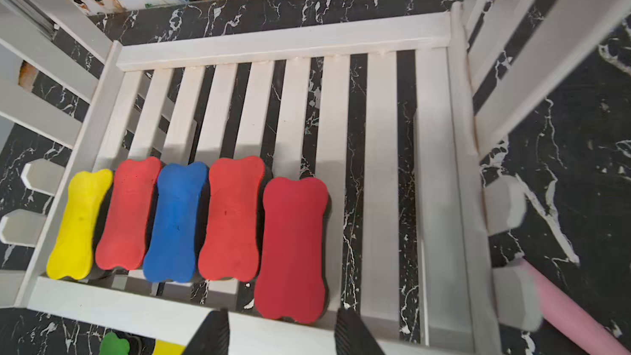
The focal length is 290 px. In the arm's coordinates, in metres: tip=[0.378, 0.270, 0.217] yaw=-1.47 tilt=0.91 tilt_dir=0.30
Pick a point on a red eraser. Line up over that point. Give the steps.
Red eraser: at (291, 289)
Where the gripper would land: (320, 316)
Offset right in the picture ≈ -0.015 m
Offset up in the picture ≈ 0.012 m
Picture right, in the arm's axes = (cos(yaw), sin(yaw)) = (cos(-1.47), sin(-1.47)) = (0.101, -0.995)
Picture up, in the arm's axes = (-sin(yaw), cos(yaw)) = (0.995, 0.101)
Move = offset right · picture right + offset up · picture up = -0.015 · (0.101, -0.995) + 0.012 · (0.995, 0.101) = (0.010, 0.016) m
Target = tip + move = (0.378, 0.270) + (0.010, 0.016) = (0.388, 0.286) m
Length of the move = √(0.010² + 0.016²) = 0.019 m
Lined up to begin with (within 0.02 m)? 0.019 < 0.02, so yes
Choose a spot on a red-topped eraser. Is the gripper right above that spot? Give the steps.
Red-topped eraser: at (228, 257)
Where the gripper would land: (320, 316)
Offset right in the picture ≈ -0.052 m
Offset up in the picture ≈ 0.027 m
Picture right, in the arm's axes = (cos(yaw), sin(yaw)) = (cos(-1.47), sin(-1.47)) = (0.101, -0.995)
Picture up, in the arm's axes = (-sin(yaw), cos(yaw)) = (0.995, 0.101)
Move = offset right · picture right + offset up · picture up = -0.052 · (0.101, -0.995) + 0.027 · (0.995, 0.101) = (0.022, 0.054) m
Target = tip + move = (0.378, 0.270) + (0.022, 0.054) = (0.400, 0.324) m
Length of the move = √(0.022² + 0.054²) = 0.058 m
Lined up (within 0.02 m)? 0.058 ≥ 0.02, so no
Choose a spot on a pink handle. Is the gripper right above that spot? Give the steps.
Pink handle: at (563, 312)
Where the gripper would land: (320, 316)
Offset right in the picture ≈ 0.170 m
Offset up in the picture ≈ 0.000 m
Picture right, in the arm's axes = (cos(yaw), sin(yaw)) = (cos(-1.47), sin(-1.47)) = (0.101, -0.995)
Picture up, in the arm's axes = (-sin(yaw), cos(yaw)) = (0.995, 0.101)
Move = offset right · picture right + offset up · picture up = 0.170 · (0.101, -0.995) + 0.000 · (0.995, 0.101) = (0.017, -0.169) m
Target = tip + move = (0.378, 0.270) + (0.017, -0.169) = (0.395, 0.101) m
Length of the move = √(0.017² + (-0.169)²) = 0.170 m
Lined up (within 0.02 m)? 0.170 ≥ 0.02, so no
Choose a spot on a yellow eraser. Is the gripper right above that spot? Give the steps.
Yellow eraser: at (72, 254)
Where the gripper would land: (320, 316)
Offset right in the picture ≈ -0.164 m
Offset up in the picture ≈ 0.032 m
Picture right, in the arm's axes = (cos(yaw), sin(yaw)) = (cos(-1.47), sin(-1.47)) = (0.101, -0.995)
Picture up, in the arm's axes = (-sin(yaw), cos(yaw)) = (0.995, 0.101)
Move = offset right · picture right + offset up · picture up = -0.164 · (0.101, -0.995) + 0.032 · (0.995, 0.101) = (0.015, 0.166) m
Target = tip + move = (0.378, 0.270) + (0.015, 0.166) = (0.393, 0.436) m
Length of the move = √(0.015² + 0.166²) = 0.167 m
Lined up (within 0.02 m)? 0.167 ≥ 0.02, so no
